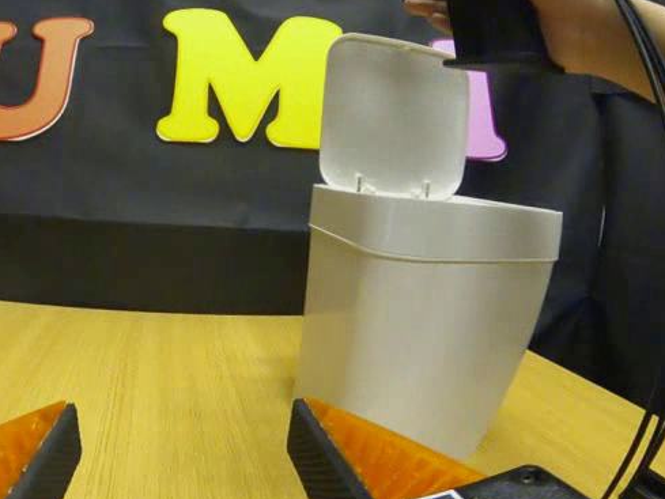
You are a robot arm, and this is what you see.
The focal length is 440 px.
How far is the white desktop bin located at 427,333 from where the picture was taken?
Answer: 30.8 centimeters
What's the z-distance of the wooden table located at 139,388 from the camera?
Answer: 42.6 centimeters
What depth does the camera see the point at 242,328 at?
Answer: 67.6 centimeters
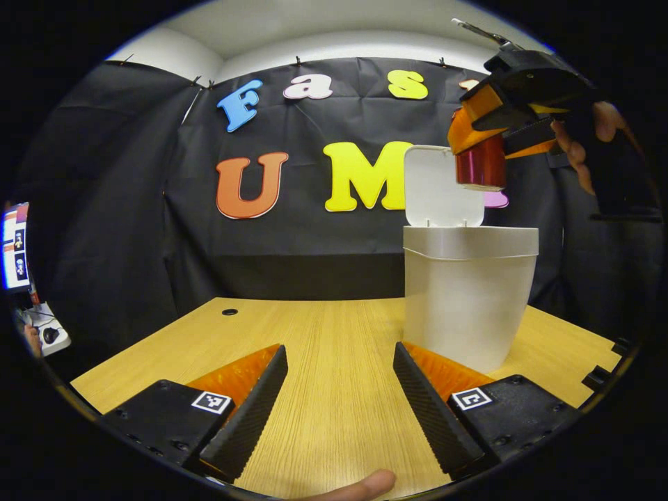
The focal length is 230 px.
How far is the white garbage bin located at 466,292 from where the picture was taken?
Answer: 23.2 centimeters
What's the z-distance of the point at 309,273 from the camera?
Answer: 71.9 centimeters
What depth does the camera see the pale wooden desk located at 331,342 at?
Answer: 43.9 centimeters
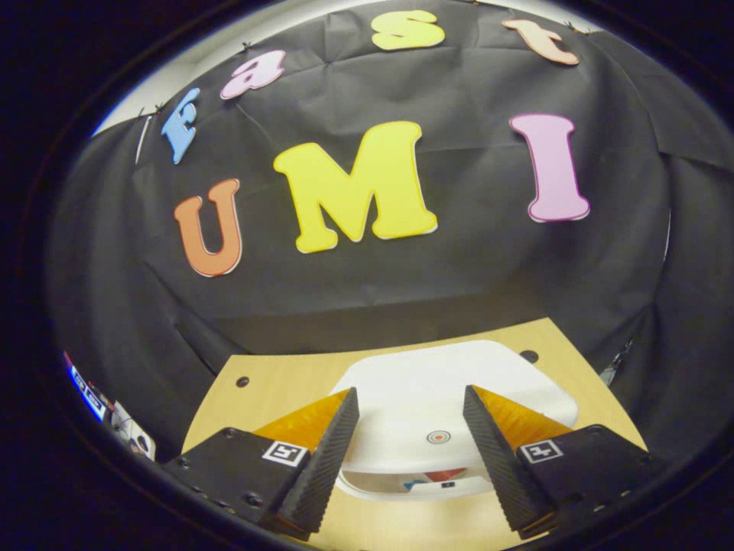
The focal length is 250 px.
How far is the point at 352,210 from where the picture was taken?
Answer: 54.0 centimeters
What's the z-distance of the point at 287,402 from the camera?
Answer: 57.1 centimeters
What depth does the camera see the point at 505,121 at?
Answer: 36.6 centimeters
